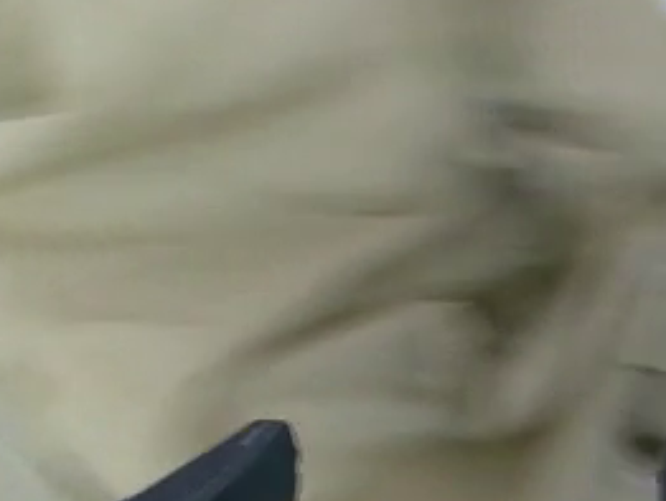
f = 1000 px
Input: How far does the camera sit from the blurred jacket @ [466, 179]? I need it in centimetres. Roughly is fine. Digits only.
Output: 25
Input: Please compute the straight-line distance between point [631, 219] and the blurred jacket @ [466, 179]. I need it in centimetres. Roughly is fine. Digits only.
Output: 5
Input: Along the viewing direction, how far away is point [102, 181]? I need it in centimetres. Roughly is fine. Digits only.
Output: 25
